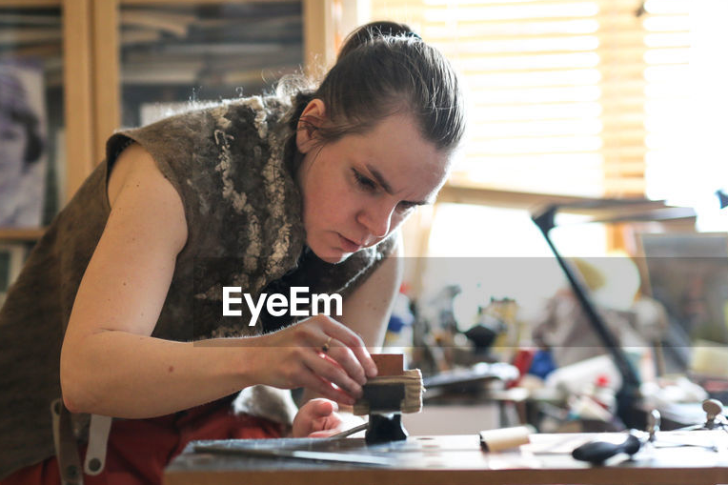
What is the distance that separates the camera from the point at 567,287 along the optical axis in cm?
209

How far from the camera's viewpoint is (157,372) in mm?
791

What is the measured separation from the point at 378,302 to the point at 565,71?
1227 mm

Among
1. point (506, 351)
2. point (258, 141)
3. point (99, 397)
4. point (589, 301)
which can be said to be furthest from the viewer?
point (506, 351)

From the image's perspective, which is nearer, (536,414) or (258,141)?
(258,141)

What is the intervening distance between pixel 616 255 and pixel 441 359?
1.93ft

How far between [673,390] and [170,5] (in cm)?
128

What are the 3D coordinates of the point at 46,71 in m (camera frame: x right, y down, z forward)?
(-0.65, -0.35, 1.78)

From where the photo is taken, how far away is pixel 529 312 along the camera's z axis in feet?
6.91

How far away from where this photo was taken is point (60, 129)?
176 cm

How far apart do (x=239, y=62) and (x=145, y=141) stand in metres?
0.93

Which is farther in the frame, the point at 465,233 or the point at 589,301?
the point at 465,233

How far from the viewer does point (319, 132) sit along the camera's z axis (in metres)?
0.99

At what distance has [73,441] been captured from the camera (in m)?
1.01

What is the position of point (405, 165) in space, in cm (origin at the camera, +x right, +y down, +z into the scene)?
(5, -8, 93)

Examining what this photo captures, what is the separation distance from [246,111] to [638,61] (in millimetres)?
1447

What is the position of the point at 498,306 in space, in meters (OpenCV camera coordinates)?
(0.33, 0.15, 2.05)

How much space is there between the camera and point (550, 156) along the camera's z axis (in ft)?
7.12

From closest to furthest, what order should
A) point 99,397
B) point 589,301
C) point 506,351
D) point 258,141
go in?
point 99,397
point 258,141
point 589,301
point 506,351

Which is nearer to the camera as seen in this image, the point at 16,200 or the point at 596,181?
the point at 16,200

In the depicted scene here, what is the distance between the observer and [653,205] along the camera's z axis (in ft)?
4.96

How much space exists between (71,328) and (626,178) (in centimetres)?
166

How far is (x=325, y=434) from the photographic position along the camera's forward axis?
927 mm
